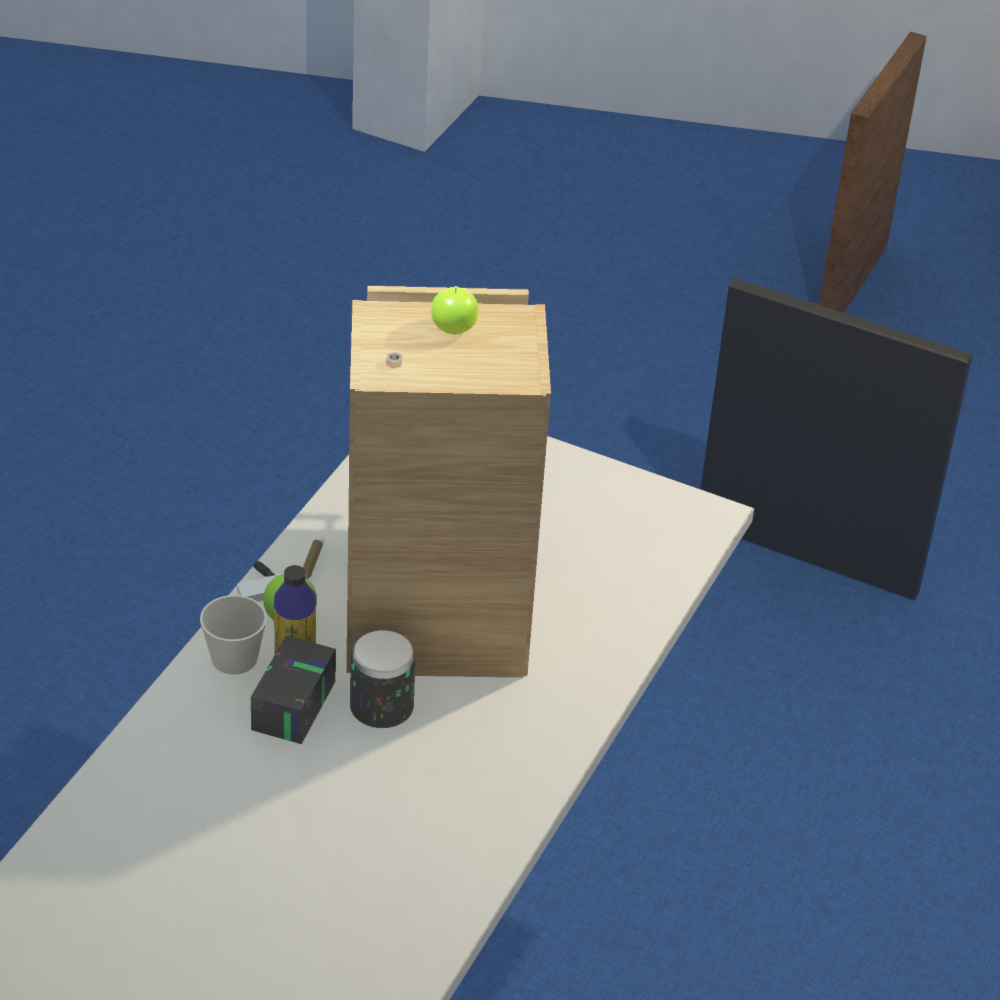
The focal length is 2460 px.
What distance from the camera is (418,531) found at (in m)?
3.252

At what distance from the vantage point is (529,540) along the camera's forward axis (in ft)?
10.723

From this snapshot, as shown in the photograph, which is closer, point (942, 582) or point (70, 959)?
point (70, 959)

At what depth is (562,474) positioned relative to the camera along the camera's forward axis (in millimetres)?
3773

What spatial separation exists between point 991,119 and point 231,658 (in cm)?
330.2

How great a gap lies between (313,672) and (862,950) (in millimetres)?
1357

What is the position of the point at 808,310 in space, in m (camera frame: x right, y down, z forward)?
(0.576, -0.354, 4.584)

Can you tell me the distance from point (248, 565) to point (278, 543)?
4.128 feet

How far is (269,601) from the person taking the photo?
3456 mm

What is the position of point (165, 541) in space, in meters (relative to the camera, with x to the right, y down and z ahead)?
(-0.668, 0.083, 4.908)

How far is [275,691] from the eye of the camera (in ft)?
10.839

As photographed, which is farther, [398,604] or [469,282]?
[469,282]

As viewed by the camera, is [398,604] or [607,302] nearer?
[398,604]

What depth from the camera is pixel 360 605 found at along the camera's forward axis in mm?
3339

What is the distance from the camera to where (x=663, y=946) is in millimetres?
4204

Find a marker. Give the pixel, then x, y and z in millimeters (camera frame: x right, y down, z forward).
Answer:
[313, 555], at (-272, 81, 3583)

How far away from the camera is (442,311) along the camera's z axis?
3.155 metres

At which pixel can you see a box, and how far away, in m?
(293, 689), 3.308 m

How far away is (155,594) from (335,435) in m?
0.601
